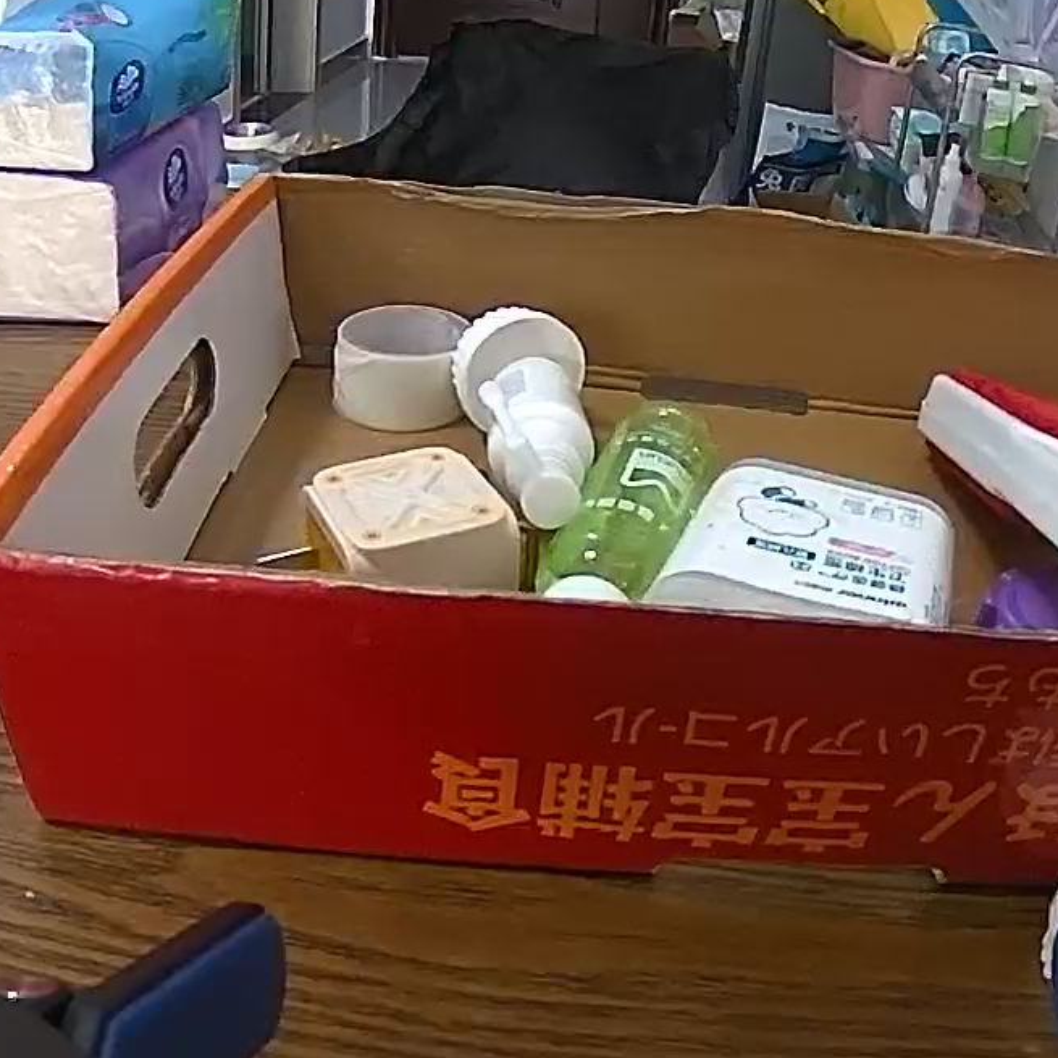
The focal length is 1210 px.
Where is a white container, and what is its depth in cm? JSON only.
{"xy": [790, 540], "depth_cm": 26.3}
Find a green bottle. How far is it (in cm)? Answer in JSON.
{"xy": [656, 467], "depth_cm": 30.9}
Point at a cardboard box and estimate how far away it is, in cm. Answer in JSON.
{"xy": [180, 685], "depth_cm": 20.2}
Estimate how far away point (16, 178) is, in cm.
38.4
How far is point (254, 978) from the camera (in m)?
0.12
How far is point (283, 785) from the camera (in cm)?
21.9
